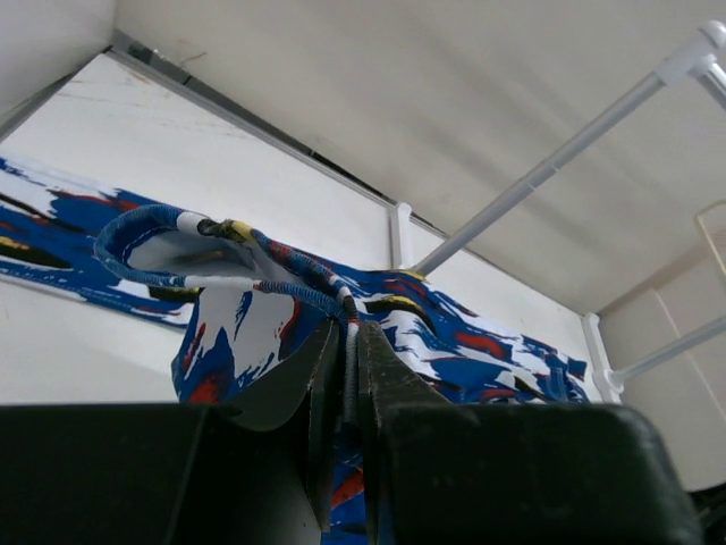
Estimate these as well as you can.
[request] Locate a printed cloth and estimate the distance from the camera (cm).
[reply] (454, 341), 71 cm
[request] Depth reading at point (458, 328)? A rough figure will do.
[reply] 73 cm
